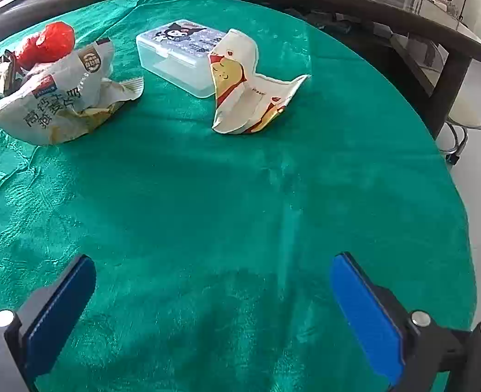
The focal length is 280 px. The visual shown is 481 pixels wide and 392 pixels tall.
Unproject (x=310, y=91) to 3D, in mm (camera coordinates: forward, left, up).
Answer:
(218, -59, 84)

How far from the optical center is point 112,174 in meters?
0.155

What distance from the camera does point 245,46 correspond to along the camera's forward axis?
7.57 inches

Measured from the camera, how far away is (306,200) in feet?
0.505

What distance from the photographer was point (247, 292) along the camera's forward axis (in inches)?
4.82

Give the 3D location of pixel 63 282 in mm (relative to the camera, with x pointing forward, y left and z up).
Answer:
(80, 59, -30)

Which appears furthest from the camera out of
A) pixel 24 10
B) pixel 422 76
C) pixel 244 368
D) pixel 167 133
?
pixel 422 76

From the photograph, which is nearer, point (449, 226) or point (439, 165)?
point (449, 226)

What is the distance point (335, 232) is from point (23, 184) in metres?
0.190

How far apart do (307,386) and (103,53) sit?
0.211 metres

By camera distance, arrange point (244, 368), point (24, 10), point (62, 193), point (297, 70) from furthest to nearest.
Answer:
point (24, 10)
point (297, 70)
point (62, 193)
point (244, 368)

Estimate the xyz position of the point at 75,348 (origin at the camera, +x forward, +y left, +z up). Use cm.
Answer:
(9.7, 7.0, -6.9)

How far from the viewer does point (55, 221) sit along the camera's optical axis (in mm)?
133

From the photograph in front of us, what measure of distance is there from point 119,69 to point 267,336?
0.244 meters

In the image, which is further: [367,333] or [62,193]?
[62,193]

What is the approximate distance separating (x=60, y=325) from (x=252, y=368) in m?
0.076

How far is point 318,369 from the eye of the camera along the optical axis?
4.05 inches

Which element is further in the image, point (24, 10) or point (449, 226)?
point (24, 10)

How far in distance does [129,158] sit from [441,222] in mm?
204

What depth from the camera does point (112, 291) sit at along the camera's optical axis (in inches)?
4.55

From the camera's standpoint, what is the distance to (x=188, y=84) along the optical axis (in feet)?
0.662

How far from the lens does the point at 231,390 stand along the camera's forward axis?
0.096 metres

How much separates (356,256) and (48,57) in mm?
292
